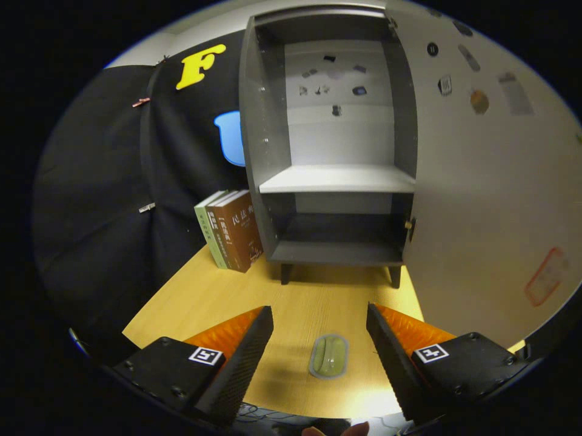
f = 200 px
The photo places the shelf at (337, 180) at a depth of 44cm.
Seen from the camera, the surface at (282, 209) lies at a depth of 64cm.
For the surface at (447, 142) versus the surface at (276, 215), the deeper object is the surface at (276, 215).
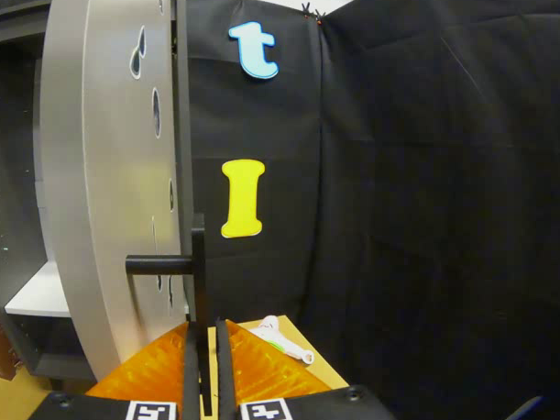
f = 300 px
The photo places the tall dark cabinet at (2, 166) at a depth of 38cm.
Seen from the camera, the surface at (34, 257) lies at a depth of 51cm.
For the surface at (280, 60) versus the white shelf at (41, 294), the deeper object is the surface at (280, 60).
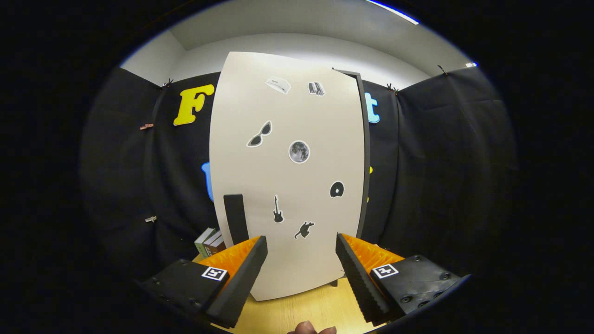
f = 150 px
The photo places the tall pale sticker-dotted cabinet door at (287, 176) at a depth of 30cm.
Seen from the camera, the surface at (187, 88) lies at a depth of 68cm.
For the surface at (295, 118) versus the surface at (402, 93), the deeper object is the surface at (402, 93).
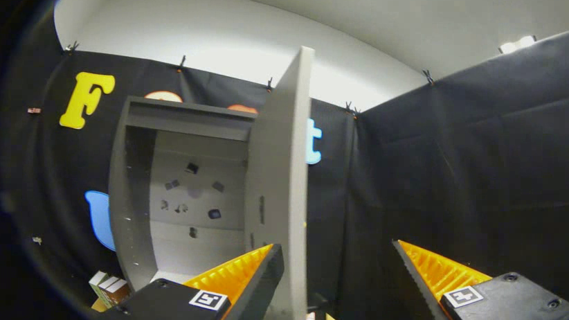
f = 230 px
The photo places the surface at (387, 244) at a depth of 101cm.
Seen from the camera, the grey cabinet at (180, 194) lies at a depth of 74cm.
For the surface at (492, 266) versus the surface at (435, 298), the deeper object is the surface at (492, 266).
